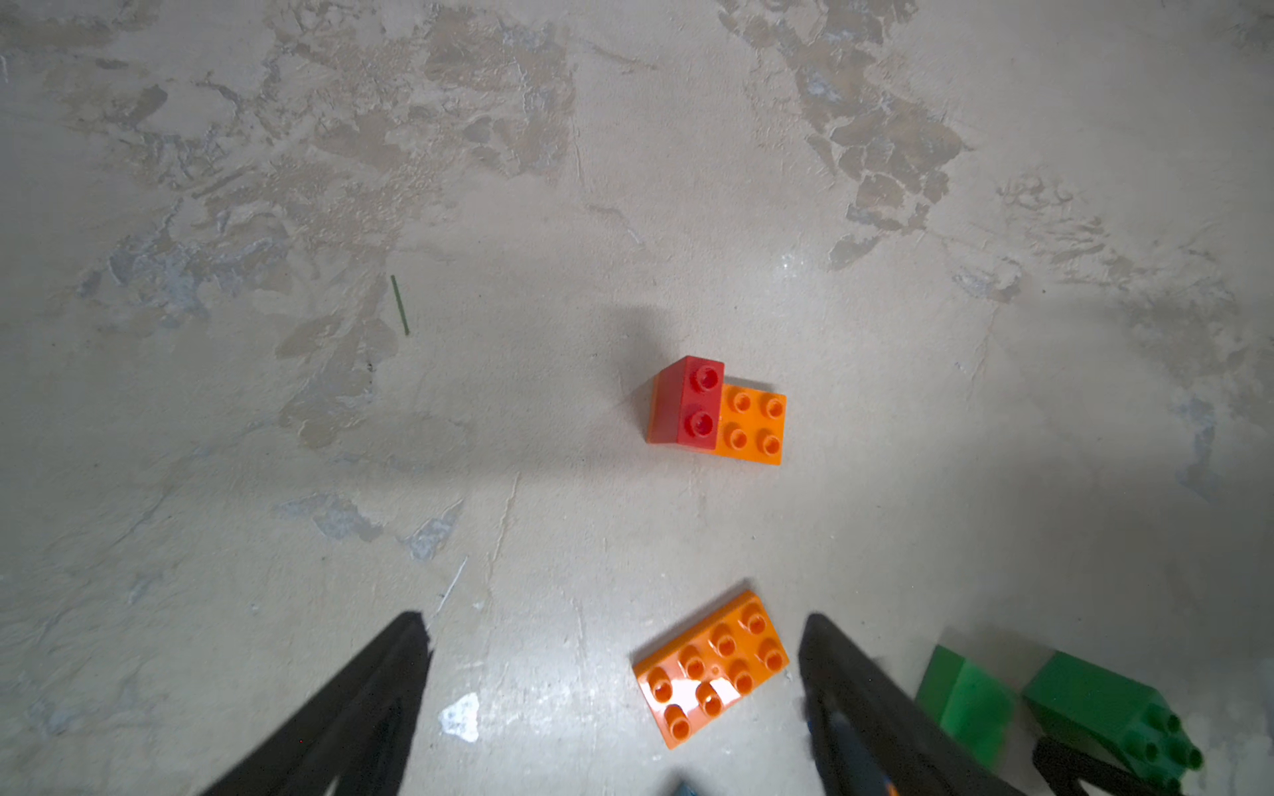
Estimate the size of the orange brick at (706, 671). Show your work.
Real size ~ 6.2 cm
Endpoints: (651, 709), (772, 627)
Size in pixels = sqrt((772 - 651)**2 + (709 - 627)**2) = 146 px
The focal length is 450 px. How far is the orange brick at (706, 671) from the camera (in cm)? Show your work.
Distance = focal length * real size / size in pixels = 450 * 6.2 / 146 = 19.1 cm
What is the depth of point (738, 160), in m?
0.235
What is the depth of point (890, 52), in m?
0.259
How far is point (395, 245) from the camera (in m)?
0.204
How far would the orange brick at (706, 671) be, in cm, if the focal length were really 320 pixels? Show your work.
Distance = focal length * real size / size in pixels = 320 * 6.2 / 146 = 13.6 cm
